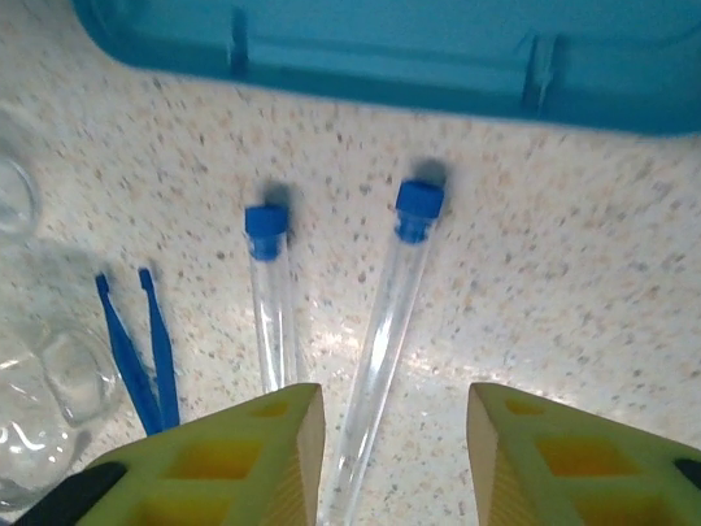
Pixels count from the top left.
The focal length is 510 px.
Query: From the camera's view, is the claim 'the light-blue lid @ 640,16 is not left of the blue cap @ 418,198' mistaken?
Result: No.
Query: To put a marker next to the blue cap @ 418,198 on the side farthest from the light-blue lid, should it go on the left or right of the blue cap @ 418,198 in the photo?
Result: Left.
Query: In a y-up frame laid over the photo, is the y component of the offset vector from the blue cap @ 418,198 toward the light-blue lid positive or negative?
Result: Positive.
